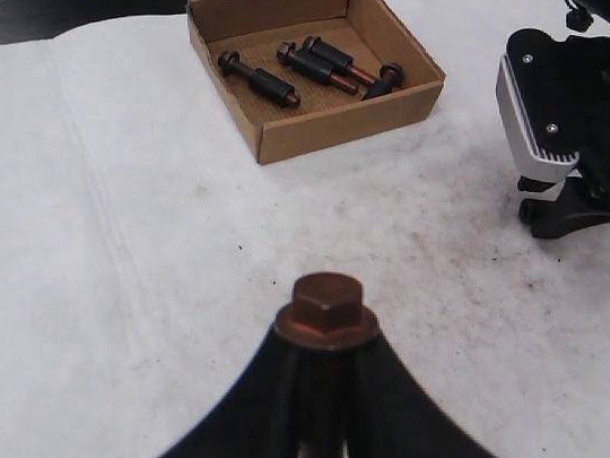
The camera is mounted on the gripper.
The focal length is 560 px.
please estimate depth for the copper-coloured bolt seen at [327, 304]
about 10.0 centimeters

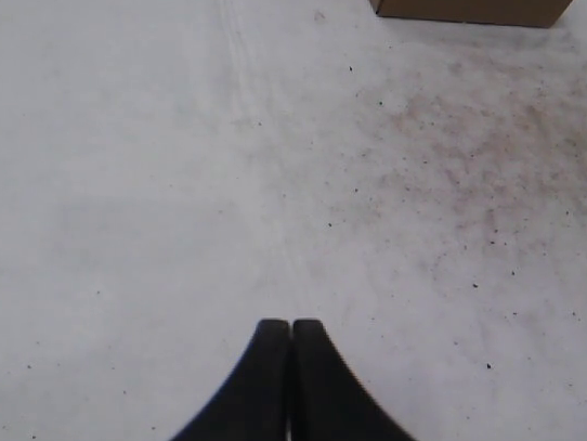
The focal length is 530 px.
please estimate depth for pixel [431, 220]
about 26.8 centimeters

